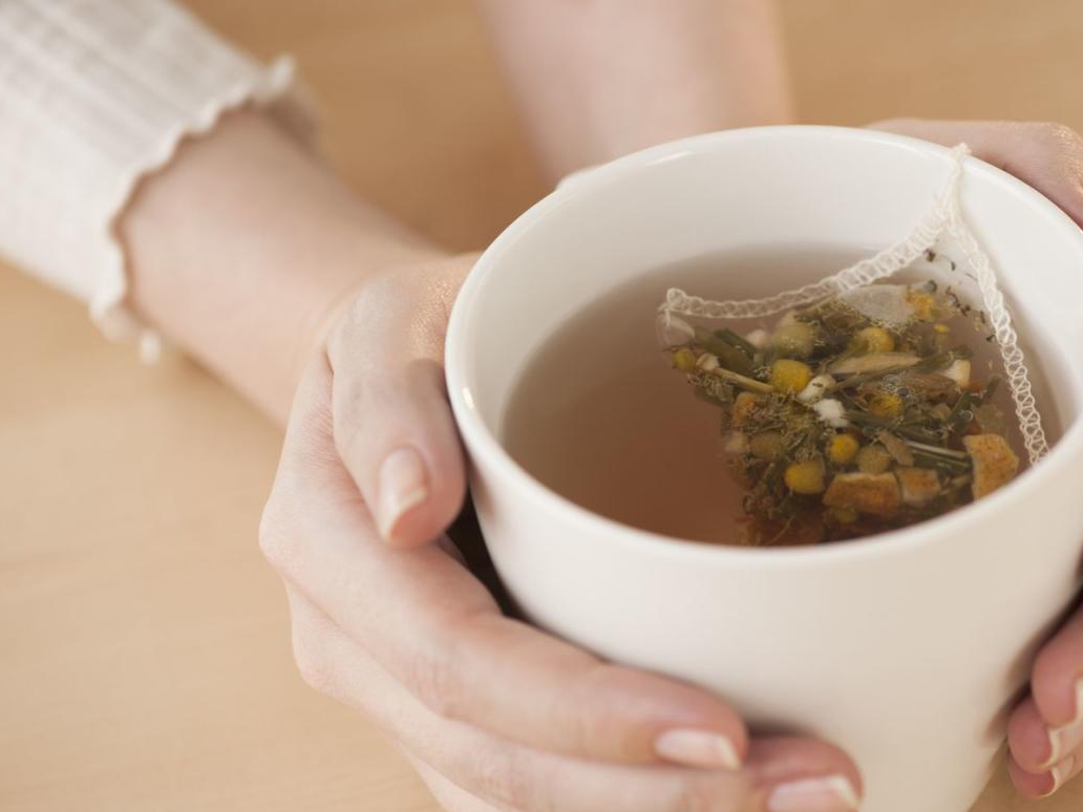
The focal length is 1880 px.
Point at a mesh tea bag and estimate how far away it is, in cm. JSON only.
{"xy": [864, 387], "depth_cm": 30.0}
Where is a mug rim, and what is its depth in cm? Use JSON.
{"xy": [820, 552], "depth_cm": 23.7}
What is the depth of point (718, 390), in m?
0.312
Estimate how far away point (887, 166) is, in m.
0.299
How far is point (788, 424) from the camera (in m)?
0.295
